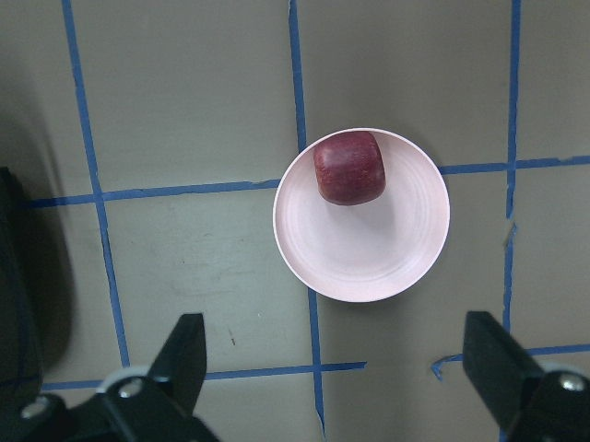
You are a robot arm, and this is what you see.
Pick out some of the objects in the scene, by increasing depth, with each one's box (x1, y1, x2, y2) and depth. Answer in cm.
red apple: [313, 131, 385, 205], 41.2 cm
black object: [0, 168, 41, 412], 47.7 cm
pink plate: [273, 128, 450, 302], 50.5 cm

